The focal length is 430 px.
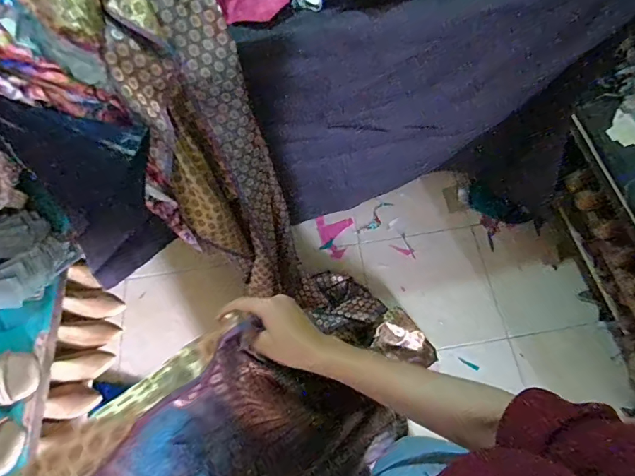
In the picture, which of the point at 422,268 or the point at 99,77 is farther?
the point at 422,268

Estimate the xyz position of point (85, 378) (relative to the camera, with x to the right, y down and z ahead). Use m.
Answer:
(-0.569, 0.346, 1.108)

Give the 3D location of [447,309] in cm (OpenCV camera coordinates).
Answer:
(41.2, 22.7, 134.8)

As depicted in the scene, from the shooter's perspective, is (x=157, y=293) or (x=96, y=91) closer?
(x=96, y=91)

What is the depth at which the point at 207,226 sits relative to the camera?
0.876m

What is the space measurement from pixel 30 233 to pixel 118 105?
360 millimetres

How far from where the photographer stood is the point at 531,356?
1.213 m

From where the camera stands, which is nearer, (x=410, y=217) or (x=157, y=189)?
(x=157, y=189)

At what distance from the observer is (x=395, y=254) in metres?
1.432

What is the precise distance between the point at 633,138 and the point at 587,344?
0.621 meters

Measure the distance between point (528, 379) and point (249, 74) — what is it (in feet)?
3.661

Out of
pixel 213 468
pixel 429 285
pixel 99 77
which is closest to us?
pixel 213 468

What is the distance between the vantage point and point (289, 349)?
1.504 ft

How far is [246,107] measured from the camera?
77.6 centimetres

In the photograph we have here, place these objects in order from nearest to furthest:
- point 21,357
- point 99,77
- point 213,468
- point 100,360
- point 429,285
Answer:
point 213,468 < point 99,77 < point 21,357 < point 100,360 < point 429,285

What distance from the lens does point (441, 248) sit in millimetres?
1434

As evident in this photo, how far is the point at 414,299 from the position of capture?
4.485ft

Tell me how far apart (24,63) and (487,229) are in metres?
1.279

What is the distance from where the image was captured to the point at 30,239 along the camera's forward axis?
2.792ft

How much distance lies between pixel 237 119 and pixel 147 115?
15.5cm

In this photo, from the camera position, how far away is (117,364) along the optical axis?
1333 millimetres

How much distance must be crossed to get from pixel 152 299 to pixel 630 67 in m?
1.423

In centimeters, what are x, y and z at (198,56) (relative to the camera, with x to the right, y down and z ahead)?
(-18.6, -28.5, 69.4)
